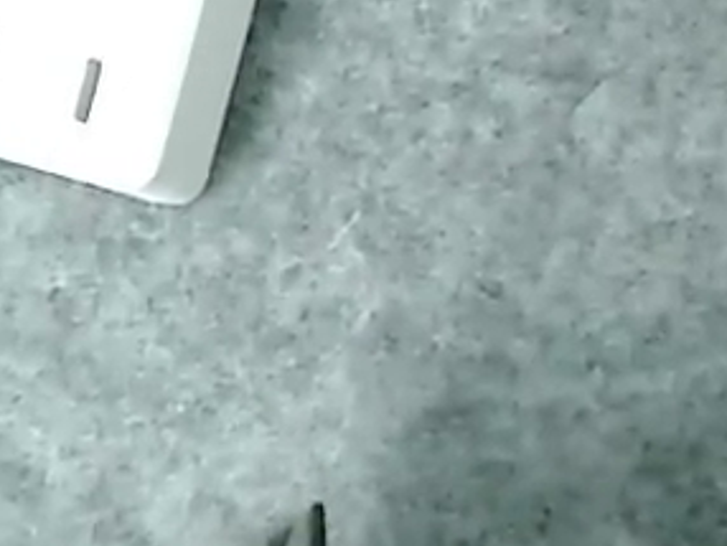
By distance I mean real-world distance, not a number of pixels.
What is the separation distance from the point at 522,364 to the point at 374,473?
0.97 inches

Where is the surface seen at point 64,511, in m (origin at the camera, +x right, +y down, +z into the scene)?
(-0.042, 0.034, 0.164)

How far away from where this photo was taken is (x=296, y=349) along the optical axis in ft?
0.505

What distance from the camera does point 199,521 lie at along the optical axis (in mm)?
159

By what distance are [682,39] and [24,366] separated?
0.322 feet

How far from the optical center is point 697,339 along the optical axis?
143 millimetres

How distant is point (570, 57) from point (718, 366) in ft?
0.142

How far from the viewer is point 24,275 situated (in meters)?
0.161

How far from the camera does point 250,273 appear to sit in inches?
6.08

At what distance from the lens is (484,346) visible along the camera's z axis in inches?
5.85

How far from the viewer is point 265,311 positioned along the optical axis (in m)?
0.154

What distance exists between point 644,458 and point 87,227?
0.080 metres

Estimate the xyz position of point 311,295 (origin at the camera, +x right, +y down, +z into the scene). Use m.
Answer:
(-0.007, 0.003, 0.153)

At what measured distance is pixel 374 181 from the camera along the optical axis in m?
0.150

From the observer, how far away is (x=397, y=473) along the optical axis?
15.1cm

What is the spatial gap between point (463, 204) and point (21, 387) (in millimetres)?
67

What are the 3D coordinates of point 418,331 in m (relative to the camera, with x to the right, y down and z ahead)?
(0.007, 0.008, 0.150)

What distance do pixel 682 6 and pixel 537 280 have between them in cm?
3.8
